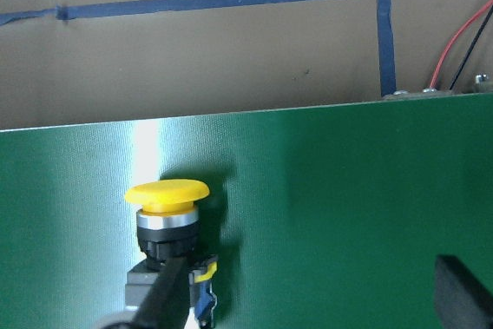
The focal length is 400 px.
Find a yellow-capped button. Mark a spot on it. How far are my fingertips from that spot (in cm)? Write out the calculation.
Where the fingertips would meet: at (309, 266), depth ~ 16.0 cm
Yellow-capped button: at (162, 198), depth ~ 19.6 cm
Forward = object depth - fingertip depth = 19.6 - 16.0 = 3.6 cm
Right of the fingertips ~ -6.8 cm
Down from the fingertips ~ -2.0 cm
Total distance = sqrt(forward**2 + right**2 + down**2) = sqrt(3.6**2 + (-6.8)**2 + (-2.0)**2) = 7.9 cm
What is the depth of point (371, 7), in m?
0.281
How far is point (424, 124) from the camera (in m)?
0.203
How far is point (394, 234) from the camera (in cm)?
20.2
